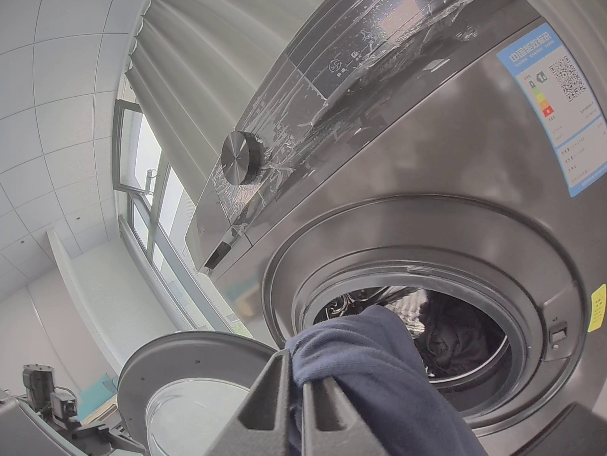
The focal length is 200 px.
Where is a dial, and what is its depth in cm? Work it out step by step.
Pixel: (239, 157)
Edge pixels: (236, 186), (247, 132)
Size in pixels = sqrt((247 - 236)^2 + (186 - 132)^2) = 55 px
Real size: about 5.8 cm
Depth = focal length * real size / size in pixels = 200 * 5.8 / 55 = 21.1 cm
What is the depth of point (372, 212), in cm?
16.8
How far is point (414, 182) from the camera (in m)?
0.134
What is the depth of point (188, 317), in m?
3.303
